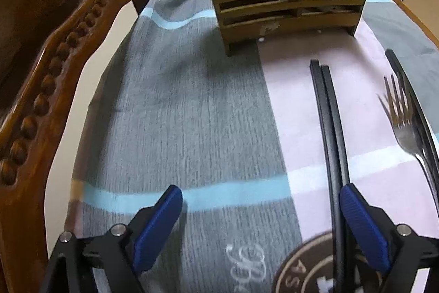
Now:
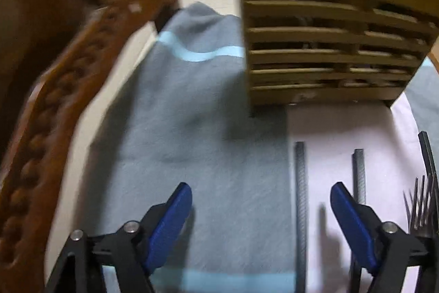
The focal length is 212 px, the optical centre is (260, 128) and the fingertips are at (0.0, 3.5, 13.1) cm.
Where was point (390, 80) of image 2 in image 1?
[343, 6]
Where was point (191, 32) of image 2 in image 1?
[169, 7]
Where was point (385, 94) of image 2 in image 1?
[343, 21]
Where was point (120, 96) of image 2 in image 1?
[114, 63]
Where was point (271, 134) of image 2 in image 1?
[246, 65]
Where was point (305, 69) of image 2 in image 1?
[264, 2]
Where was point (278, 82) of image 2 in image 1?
[243, 18]
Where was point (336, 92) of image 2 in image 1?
[297, 21]
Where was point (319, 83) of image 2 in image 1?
[279, 15]
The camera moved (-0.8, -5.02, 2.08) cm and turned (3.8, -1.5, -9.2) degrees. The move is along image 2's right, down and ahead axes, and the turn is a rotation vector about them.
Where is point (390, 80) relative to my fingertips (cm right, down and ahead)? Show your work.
Match in image 1: (343, 6)
Lens distortion: too large to triangulate
Depth by eye ~ 15.4 cm
Right of the camera ~ 11.1 cm
Down from the camera ~ -4.1 cm
Offset = (right, down, depth) - fingertips = (11.1, -4.1, 15.4) - (0.0, 3.5, 13.1) = (11.1, -7.6, 2.3) cm
If I closed now, would that point be between the fingertips? no
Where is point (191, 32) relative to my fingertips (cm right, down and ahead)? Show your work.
Match in image 1: (169, 7)
Lens distortion: too large to triangulate
Depth by eye ~ 22.3 cm
Right of the camera ~ -8.2 cm
Down from the camera ~ -11.3 cm
Offset = (right, down, depth) - fingertips = (-8.2, -11.3, 22.3) - (0.0, 3.5, 13.1) = (-8.2, -14.8, 9.2) cm
If I closed now, would that point be between the fingertips? no
